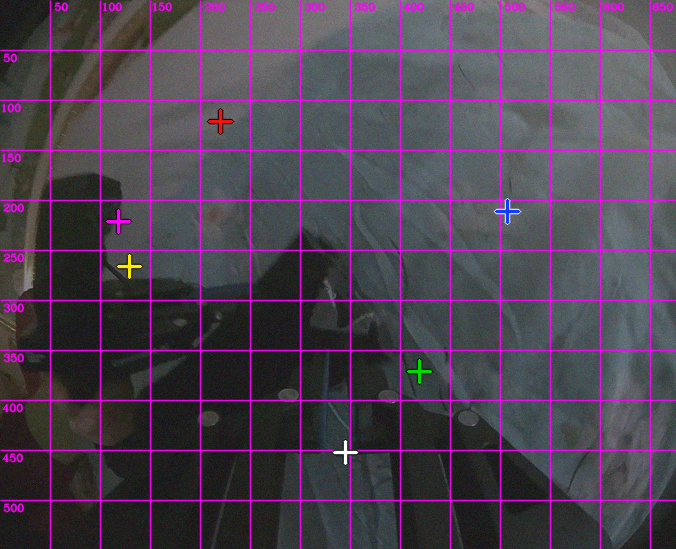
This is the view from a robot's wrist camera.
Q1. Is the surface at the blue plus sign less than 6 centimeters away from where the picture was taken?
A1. no

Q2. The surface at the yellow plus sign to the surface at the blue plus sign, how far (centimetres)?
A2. 73.2 centimeters

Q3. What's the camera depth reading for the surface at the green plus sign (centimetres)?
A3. 12.6 centimeters

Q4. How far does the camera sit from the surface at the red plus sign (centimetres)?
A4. 40.4 centimeters

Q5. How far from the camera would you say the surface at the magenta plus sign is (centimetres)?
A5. 42.7 centimeters

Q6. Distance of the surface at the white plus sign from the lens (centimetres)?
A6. 13.4 centimeters

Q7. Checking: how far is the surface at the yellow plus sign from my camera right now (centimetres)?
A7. 50.8 centimeters

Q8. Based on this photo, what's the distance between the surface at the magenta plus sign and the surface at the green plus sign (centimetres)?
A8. 63.9 centimeters

